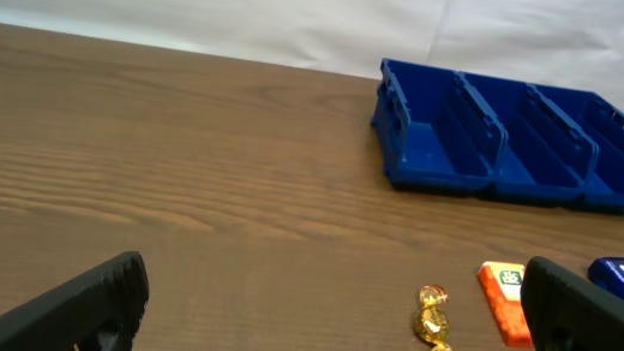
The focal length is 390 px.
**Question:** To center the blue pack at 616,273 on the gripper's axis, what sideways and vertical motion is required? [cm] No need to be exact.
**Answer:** right 23 cm, then down 17 cm

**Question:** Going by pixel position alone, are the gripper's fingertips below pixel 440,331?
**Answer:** nope

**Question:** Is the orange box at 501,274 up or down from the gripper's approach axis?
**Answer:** down

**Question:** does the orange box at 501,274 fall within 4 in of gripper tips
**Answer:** nope

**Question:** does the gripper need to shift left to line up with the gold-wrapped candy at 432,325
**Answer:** nope

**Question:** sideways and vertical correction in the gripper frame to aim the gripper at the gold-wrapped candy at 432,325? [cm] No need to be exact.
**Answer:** right 6 cm, then down 16 cm

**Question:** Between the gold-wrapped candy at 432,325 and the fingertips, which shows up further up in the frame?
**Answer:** the fingertips

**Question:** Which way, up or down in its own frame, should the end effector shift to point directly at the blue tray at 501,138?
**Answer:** down

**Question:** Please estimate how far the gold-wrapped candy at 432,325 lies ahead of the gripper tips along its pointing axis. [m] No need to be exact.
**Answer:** 0.11 m

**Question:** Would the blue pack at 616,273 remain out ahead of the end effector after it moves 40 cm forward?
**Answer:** nope

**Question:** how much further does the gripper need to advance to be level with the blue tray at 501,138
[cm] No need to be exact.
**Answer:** 27 cm

